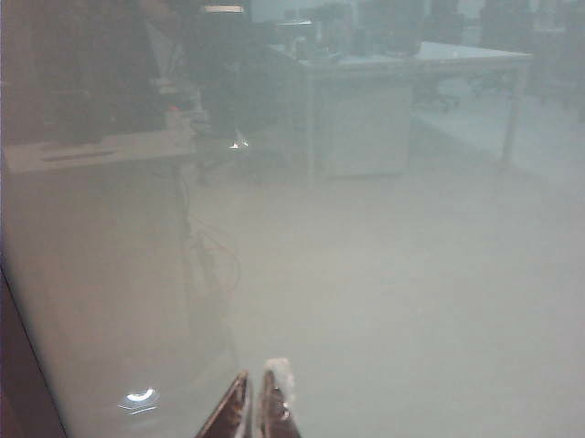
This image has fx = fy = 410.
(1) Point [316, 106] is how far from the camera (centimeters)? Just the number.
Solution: 28.6
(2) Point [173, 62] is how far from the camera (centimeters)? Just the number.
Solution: 27.8
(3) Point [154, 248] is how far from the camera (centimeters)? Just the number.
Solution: 33.5
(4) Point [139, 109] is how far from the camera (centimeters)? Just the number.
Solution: 29.1
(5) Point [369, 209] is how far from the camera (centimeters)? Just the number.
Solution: 31.5
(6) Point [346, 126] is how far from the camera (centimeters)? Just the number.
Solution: 29.1
